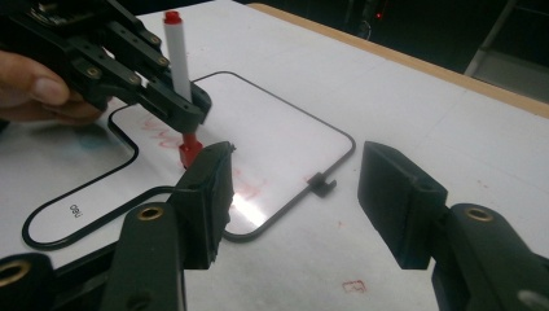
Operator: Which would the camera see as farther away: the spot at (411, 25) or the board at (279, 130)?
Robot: the spot at (411, 25)
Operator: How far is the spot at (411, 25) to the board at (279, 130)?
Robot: 1812 millimeters
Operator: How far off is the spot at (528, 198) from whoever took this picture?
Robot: 242 millimeters
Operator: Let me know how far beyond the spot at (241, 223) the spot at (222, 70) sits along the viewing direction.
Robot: 175 millimeters
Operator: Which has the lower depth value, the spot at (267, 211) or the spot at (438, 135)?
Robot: the spot at (267, 211)
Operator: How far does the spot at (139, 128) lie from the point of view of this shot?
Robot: 267 millimeters
